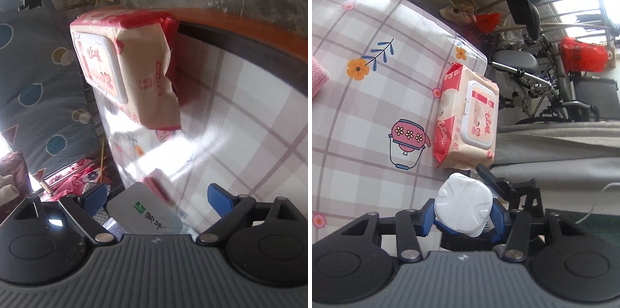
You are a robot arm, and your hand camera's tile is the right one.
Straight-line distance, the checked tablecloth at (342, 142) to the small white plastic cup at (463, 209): 18.4 cm.
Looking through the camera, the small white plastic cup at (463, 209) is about 12.3 cm away.
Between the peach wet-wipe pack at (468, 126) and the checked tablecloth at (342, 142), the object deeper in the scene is the peach wet-wipe pack.
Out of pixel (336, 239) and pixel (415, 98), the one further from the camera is pixel (415, 98).
